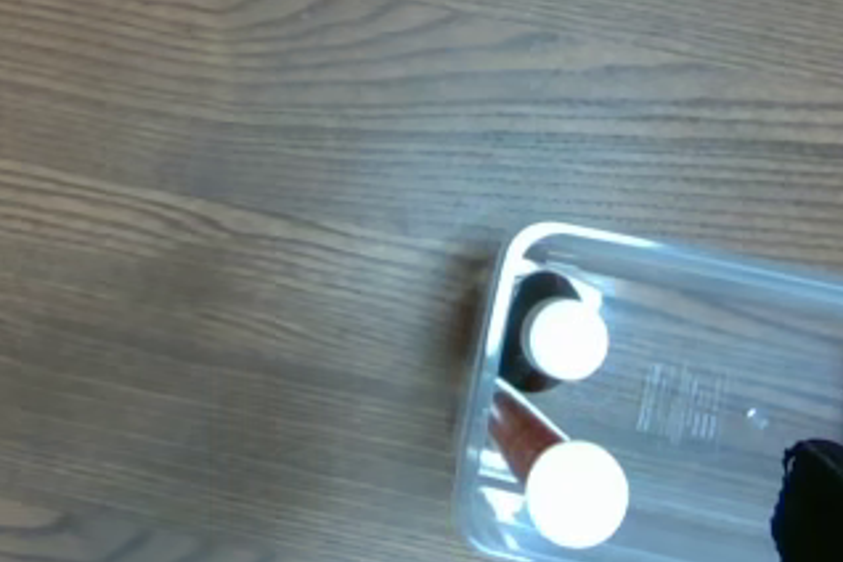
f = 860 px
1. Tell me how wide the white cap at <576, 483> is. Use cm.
about 3.4 cm
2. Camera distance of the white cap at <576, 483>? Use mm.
about 287 mm
